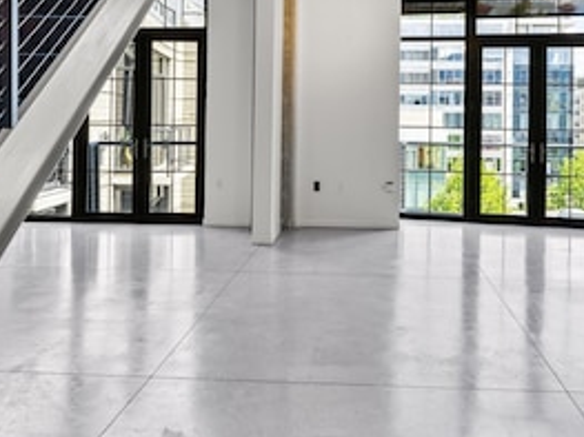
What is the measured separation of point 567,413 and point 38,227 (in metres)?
7.09

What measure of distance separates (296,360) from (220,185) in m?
5.04

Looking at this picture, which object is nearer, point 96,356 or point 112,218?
point 96,356

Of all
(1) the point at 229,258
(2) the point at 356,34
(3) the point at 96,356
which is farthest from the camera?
(2) the point at 356,34

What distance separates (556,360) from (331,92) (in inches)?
216

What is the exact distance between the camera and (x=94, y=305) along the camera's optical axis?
552cm

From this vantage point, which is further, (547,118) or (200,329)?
(547,118)

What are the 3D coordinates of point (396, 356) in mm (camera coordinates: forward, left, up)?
(4339, -625, -796)

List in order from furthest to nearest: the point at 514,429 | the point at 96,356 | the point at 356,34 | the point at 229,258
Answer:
the point at 356,34
the point at 229,258
the point at 96,356
the point at 514,429

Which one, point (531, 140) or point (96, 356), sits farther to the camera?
point (531, 140)

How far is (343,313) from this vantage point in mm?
5263

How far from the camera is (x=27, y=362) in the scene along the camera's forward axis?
14.1ft

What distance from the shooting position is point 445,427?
11.1ft

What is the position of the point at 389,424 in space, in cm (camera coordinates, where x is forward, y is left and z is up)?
(341, -46, -93)

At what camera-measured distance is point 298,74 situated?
9023mm

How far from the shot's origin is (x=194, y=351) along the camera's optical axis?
14.6 feet

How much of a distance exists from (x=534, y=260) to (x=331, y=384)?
157 inches

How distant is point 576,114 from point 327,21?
3541 mm

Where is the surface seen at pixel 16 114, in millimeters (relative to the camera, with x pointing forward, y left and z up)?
(2568, 989, 383)

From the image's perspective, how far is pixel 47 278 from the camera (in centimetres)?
639

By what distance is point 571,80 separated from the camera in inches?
361

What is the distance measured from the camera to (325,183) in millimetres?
9195

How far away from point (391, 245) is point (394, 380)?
161 inches
